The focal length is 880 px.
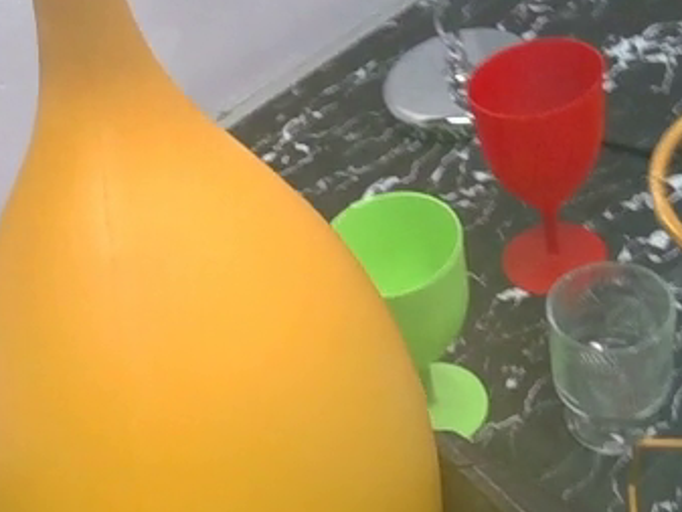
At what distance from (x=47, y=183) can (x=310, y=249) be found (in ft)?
0.10

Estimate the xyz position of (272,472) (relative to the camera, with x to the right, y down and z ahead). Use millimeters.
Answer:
(-8, 24, 95)

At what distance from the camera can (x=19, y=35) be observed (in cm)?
84.9

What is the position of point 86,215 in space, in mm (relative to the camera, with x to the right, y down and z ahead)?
(-28, -4, 94)

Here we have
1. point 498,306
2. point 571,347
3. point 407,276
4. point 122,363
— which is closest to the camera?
point 122,363

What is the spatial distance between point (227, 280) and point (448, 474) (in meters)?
0.04

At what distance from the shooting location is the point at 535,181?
1.990 feet

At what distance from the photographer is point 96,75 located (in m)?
0.10

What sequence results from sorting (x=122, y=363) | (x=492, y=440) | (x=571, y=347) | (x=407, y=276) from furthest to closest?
1. (x=492, y=440)
2. (x=407, y=276)
3. (x=571, y=347)
4. (x=122, y=363)

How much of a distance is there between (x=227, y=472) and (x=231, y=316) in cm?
1.7

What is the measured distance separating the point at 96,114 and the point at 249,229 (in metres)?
0.02

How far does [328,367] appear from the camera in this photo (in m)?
0.10

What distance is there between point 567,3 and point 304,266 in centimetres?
89.2

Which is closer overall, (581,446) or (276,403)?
(276,403)

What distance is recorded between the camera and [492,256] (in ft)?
2.36

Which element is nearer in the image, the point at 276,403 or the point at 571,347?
the point at 276,403

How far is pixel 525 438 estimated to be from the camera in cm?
59.8

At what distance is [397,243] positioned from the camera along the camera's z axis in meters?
0.55

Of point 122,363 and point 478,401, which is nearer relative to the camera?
point 122,363

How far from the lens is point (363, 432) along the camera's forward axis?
0.10 m

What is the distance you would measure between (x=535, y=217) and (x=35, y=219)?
26.26 inches

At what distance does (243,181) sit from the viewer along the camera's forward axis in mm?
103

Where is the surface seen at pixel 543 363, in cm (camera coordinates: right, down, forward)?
(13.9, 7.7, 63.7)
